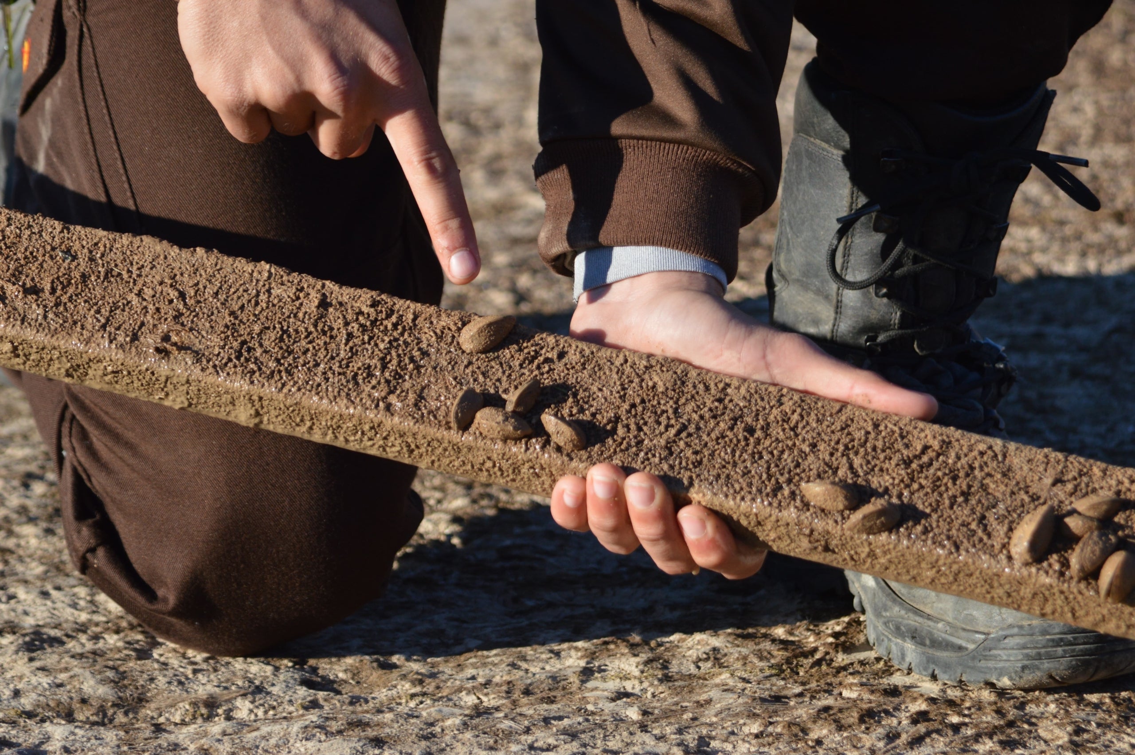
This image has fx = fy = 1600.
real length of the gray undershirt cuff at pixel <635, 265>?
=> It's about 66 mm long.
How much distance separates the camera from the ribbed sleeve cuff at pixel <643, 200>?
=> 721 mm.
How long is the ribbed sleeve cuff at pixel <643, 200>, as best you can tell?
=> I'd put the ribbed sleeve cuff at pixel <643, 200> at 100 mm.
